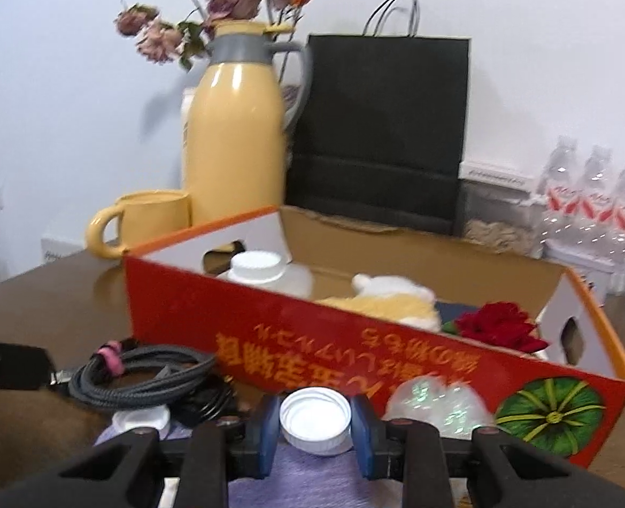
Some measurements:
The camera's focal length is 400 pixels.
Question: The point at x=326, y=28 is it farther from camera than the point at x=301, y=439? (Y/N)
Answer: Y

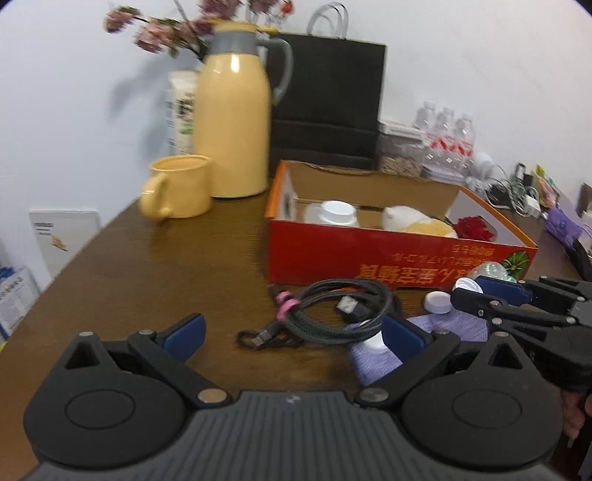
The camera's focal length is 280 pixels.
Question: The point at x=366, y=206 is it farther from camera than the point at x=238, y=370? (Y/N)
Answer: Y

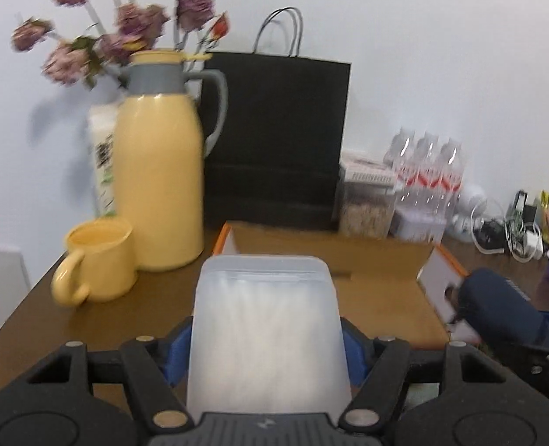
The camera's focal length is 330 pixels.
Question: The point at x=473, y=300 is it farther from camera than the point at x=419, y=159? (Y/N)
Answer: N

